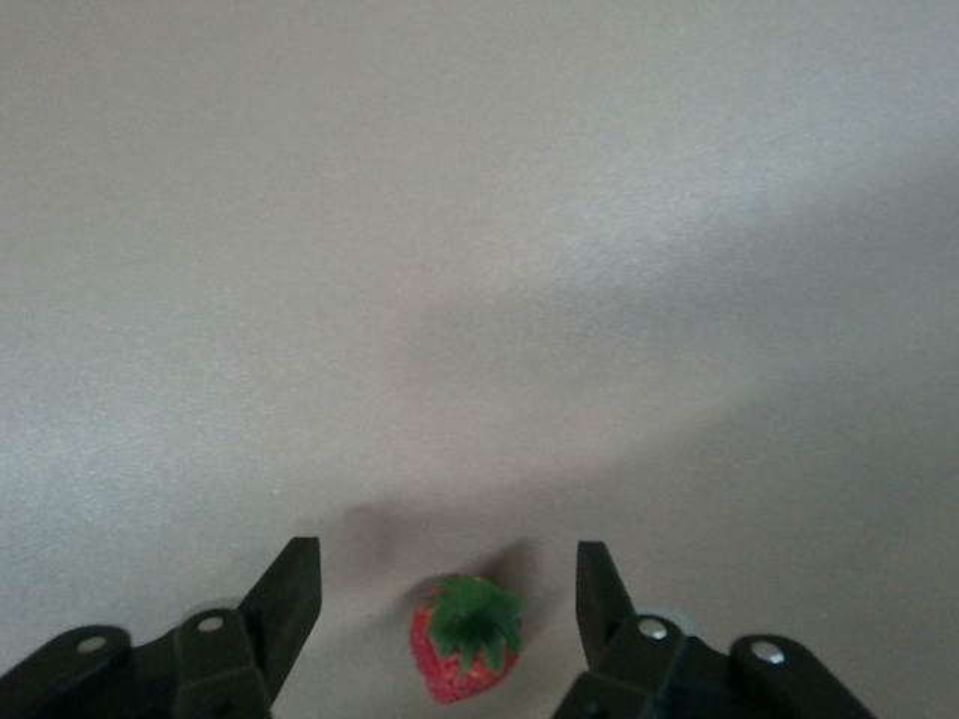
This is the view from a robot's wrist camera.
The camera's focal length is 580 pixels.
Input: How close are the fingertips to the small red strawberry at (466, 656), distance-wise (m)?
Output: 0.020 m.
